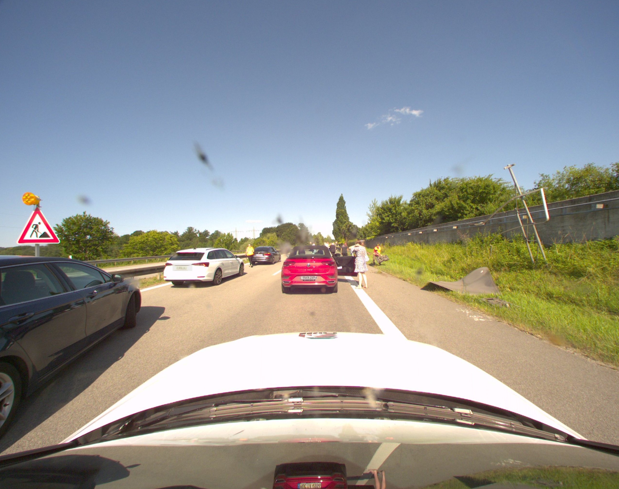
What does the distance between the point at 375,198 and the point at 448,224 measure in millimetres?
28301

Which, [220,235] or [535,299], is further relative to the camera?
[220,235]

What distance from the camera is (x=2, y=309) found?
2.09 m

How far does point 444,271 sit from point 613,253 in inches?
223

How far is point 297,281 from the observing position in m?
6.93

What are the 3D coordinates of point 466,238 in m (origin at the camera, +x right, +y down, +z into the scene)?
(8.37, -0.32, 12.30)

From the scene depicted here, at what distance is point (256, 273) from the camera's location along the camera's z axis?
12.9 m

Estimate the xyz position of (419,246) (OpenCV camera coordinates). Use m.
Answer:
(8.69, 0.14, 18.23)

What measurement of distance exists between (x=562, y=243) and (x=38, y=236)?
54.2 feet

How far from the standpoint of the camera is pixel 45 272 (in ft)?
9.21

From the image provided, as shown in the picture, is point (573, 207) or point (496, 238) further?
point (496, 238)

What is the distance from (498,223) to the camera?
420 inches

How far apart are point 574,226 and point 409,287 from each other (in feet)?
19.4

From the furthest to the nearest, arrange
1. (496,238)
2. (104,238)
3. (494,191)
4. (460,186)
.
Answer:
(104,238)
(460,186)
(494,191)
(496,238)

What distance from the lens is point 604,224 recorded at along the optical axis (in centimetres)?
690

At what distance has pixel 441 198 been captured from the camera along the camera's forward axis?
20.0 metres

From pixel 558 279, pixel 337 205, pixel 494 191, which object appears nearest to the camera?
pixel 558 279

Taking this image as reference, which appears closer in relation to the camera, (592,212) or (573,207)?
(592,212)

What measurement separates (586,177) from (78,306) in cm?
1439

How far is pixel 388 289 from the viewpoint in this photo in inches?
303

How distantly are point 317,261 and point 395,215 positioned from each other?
25860mm

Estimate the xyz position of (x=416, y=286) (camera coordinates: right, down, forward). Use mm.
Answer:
(3763, 1474, 8158)

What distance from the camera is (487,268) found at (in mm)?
9403
